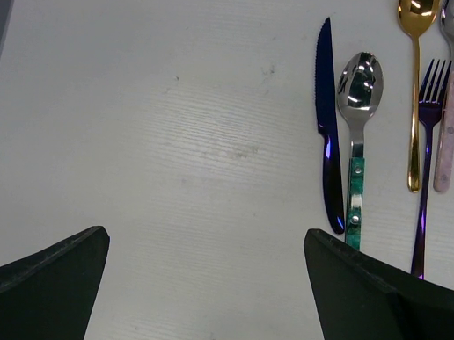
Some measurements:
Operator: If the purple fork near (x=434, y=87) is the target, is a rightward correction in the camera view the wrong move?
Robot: No.
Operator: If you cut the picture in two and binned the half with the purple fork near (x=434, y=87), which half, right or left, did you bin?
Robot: Right.
